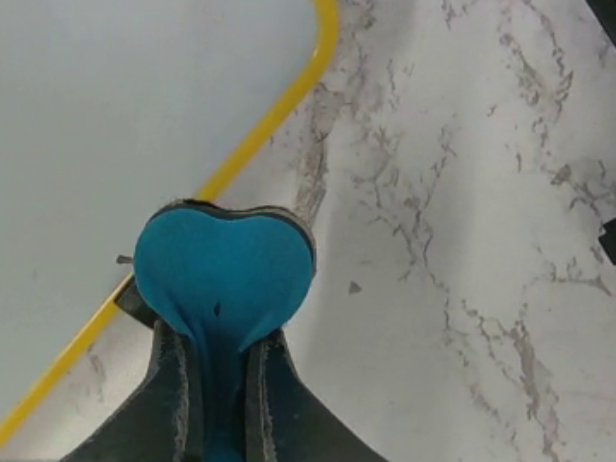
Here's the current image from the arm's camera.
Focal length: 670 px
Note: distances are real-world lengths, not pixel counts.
Prompt: From the spot at <163, 105>, how far is the spot at <505, 313>?
Response: 135 mm.

Prompt: distance between the spot at <190, 52> and the spot at <52, 117>?
Response: 59 mm.

Prompt: what depth is the spot at <190, 52> at
Response: 238 mm.

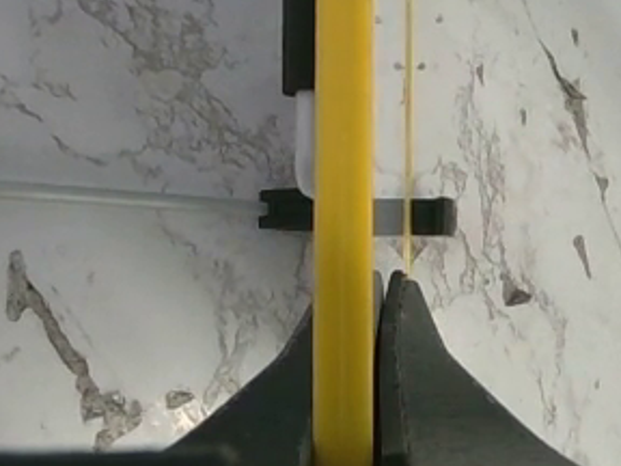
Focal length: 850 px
Prompt: From the spot at <221, 283>, how far is the spot at <182, 421>?
Response: 44 mm.

Prompt: distance between the spot at <61, 9> and the spot at <311, 434>?
Response: 199 mm.

Prompt: what depth is the spot at <182, 421> at
Response: 266 mm.

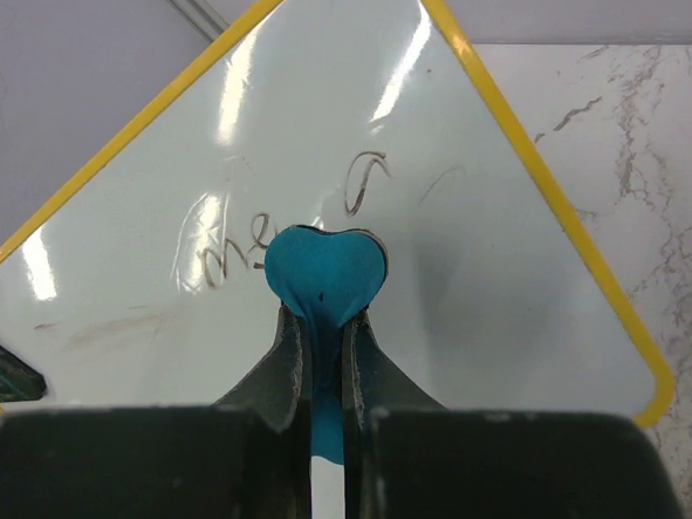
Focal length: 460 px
Prompt: From the spot at <569, 20>, how far is the spot at <279, 93>?
Response: 236 mm.

Prompt: distance between the spot at <2, 325> and the spot at <575, 109>?
Response: 347 mm.

Prompt: what depth is the spot at <2, 325> at
Response: 229 mm.

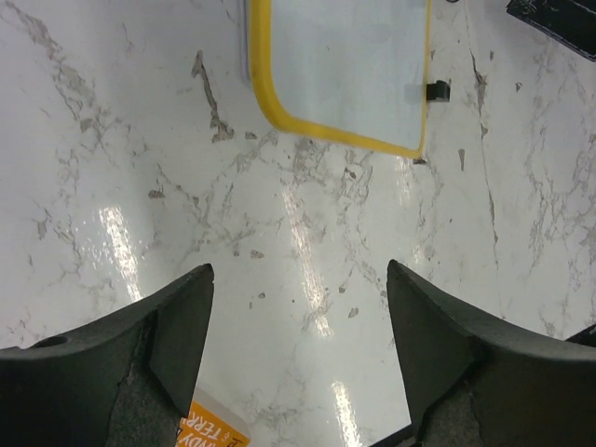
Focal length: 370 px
Prompt: From the spot at <74, 322>, how far is the spot at <236, 237>?
Response: 123 mm.

Prompt: distance between the spot at <453, 304> and the spot at <79, 338>?
Response: 91 mm.

Prompt: what depth is the spot at <79, 338> at
Response: 76 mm.

